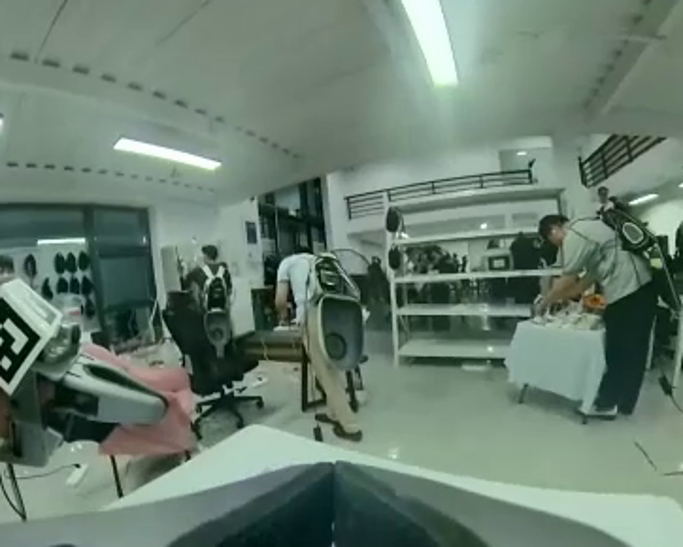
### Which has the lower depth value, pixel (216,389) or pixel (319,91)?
pixel (216,389)

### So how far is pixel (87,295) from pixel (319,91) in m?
3.78 metres

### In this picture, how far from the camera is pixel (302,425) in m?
1.96 metres

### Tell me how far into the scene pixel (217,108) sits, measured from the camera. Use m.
2.54 metres

